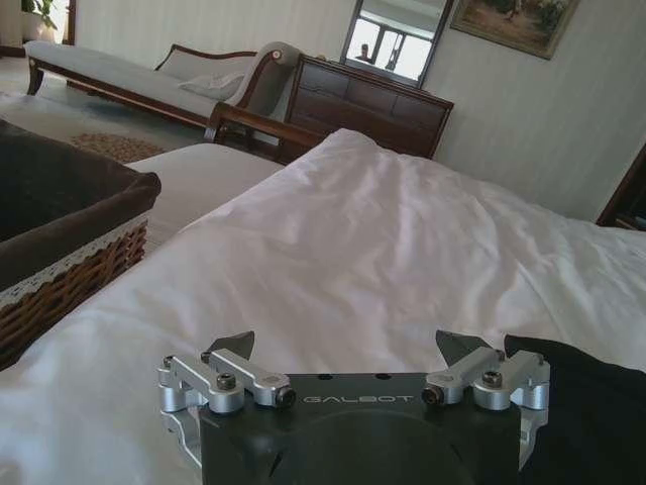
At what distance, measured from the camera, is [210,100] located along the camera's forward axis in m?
2.755

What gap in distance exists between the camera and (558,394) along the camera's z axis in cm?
36.3

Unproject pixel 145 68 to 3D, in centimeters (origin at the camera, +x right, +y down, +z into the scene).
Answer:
(-142.9, -142.8, 315.4)

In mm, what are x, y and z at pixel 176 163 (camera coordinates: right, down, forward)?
(-449, -254, 1199)

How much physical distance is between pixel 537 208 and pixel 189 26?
3120 millimetres

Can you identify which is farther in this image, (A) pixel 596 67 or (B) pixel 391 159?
(A) pixel 596 67

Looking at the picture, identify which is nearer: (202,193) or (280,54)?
(202,193)

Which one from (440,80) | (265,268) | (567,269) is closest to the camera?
(265,268)

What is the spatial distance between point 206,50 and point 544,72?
2694 mm

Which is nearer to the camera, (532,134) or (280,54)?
(280,54)

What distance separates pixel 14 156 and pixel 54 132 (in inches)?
92.09

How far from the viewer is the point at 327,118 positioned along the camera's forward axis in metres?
2.912

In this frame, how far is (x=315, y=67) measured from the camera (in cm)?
280.9

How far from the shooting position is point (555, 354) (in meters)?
0.404

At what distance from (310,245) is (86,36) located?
3.998 metres

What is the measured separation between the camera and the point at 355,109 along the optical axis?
2.861 m

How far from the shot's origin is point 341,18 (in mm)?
3074

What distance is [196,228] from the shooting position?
1.334 ft

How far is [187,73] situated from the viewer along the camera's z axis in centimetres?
323.4

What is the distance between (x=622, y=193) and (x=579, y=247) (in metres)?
2.706

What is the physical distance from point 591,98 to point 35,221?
365.0cm

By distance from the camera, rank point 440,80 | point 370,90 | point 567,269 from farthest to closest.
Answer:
point 440,80 → point 370,90 → point 567,269

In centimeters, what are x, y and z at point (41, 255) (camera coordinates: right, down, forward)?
(-20.7, 0.6, 28.8)
